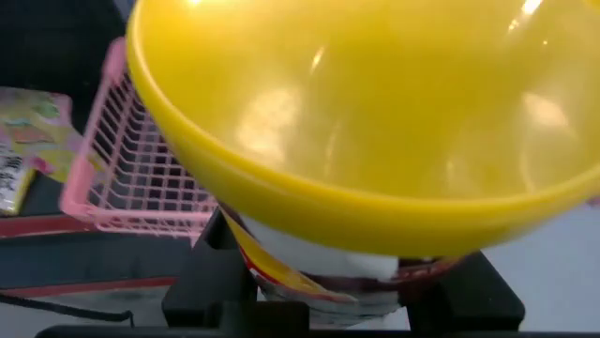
Of the pair the spot at pixel (x=67, y=38) and the spot at pixel (x=68, y=110), the one farther out is the spot at pixel (x=67, y=38).
The spot at pixel (x=43, y=50) has a depth from the camera of 578 mm.
The spot at pixel (x=107, y=302) is at a depth of 924 mm.
Of the spot at pixel (x=97, y=31) and the spot at pixel (x=103, y=243), the lower depth value goes to the spot at pixel (x=97, y=31).
From the viewpoint of this photo, the spot at pixel (x=88, y=313) is 915 mm away.
Between the spot at pixel (x=107, y=302) and the spot at pixel (x=67, y=38), the distance is 751 mm.
